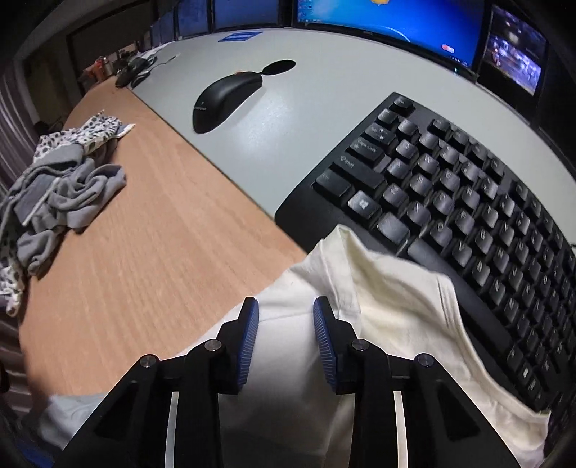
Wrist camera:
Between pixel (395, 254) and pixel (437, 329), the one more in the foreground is pixel (437, 329).
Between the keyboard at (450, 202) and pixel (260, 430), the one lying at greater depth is the keyboard at (450, 202).
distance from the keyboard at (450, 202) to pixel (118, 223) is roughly 0.301 m
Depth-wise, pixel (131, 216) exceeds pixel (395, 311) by 0.083 m.
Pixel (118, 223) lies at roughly 0.192 m from the camera.
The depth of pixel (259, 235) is 0.170 m.
